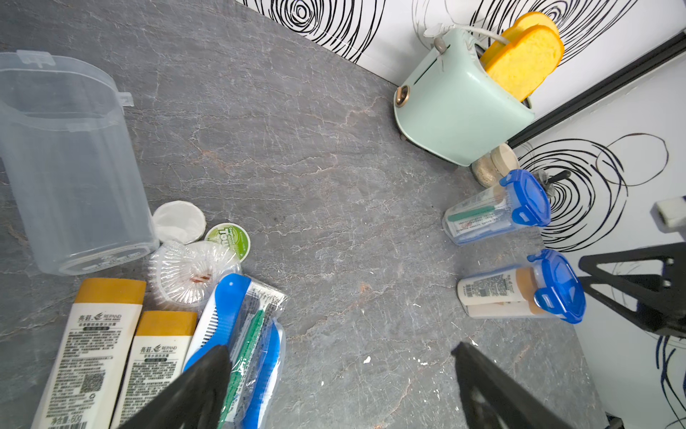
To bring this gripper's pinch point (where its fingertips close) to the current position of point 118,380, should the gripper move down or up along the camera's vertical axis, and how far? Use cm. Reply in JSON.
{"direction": "down", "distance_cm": 6.6}

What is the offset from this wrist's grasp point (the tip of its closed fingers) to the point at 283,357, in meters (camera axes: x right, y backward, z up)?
(-0.059, -0.150, -0.084)

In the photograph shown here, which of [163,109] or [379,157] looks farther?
[379,157]

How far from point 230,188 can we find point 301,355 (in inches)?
7.82

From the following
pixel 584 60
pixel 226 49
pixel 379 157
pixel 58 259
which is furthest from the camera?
pixel 584 60

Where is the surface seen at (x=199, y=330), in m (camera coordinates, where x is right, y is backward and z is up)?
(-0.126, -0.214, -0.094)

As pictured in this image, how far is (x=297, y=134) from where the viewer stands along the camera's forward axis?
0.366 m

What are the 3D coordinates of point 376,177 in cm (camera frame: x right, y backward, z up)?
(6.2, -42.1, 6.6)

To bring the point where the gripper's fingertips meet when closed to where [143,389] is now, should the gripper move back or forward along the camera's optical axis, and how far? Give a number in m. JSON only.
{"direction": "forward", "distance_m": 0.090}

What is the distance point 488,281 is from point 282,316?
0.320 meters

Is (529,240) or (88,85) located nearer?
(88,85)

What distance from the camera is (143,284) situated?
0.214 metres

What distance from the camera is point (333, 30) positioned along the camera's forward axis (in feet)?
1.589

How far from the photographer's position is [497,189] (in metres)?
0.388

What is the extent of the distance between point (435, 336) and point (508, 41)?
1.499ft

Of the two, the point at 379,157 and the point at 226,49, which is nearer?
the point at 226,49

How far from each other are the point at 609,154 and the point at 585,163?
0.155 feet

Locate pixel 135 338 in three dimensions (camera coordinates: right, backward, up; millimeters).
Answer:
(-170, -198, -94)

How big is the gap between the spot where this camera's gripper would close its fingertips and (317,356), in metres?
0.206

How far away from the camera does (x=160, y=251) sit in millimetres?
224

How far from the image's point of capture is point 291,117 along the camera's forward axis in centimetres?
37.2

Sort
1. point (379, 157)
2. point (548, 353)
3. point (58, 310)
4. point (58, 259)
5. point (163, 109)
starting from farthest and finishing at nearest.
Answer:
point (548, 353) > point (379, 157) > point (163, 109) > point (58, 310) > point (58, 259)

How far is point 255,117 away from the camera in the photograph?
33.9 centimetres

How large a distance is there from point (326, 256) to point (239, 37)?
13.64 inches

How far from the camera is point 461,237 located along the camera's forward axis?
0.449 meters

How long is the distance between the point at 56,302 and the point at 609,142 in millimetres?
1066

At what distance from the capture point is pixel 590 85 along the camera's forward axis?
2.112ft
